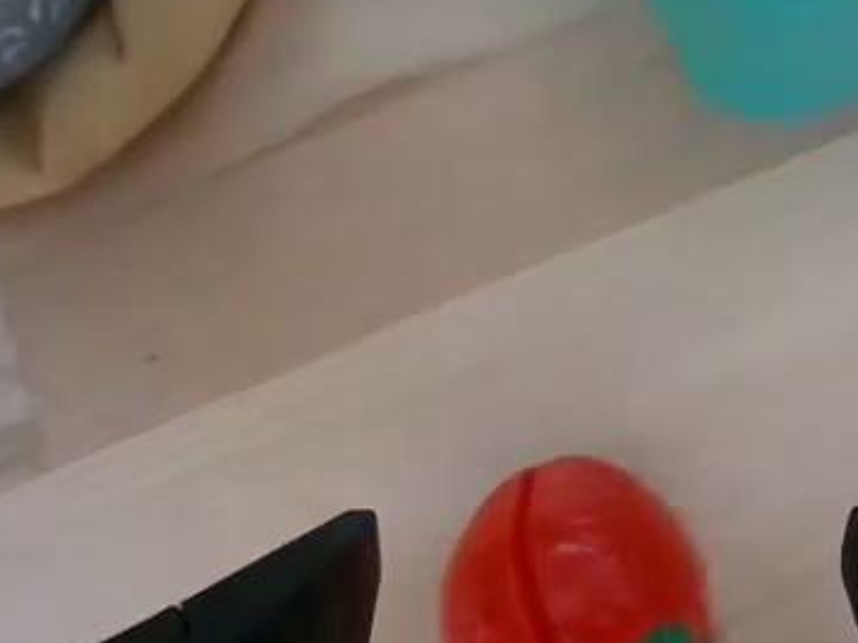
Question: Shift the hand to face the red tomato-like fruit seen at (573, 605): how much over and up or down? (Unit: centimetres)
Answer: left by 0.2 centimeters, down by 1.2 centimeters

